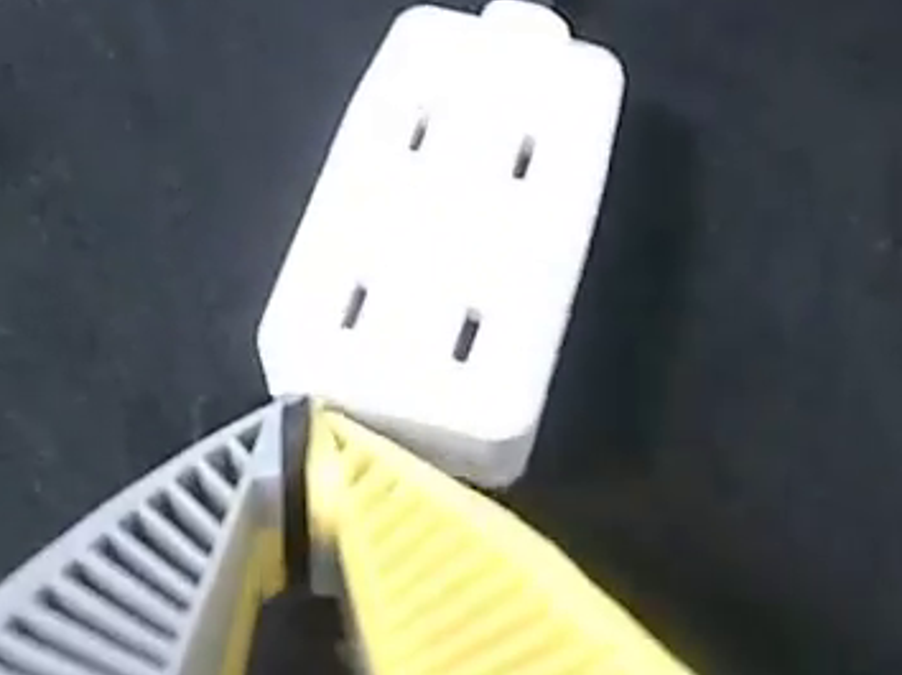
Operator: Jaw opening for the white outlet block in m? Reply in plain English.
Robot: The white outlet block is approximately 0.033 metres in width.
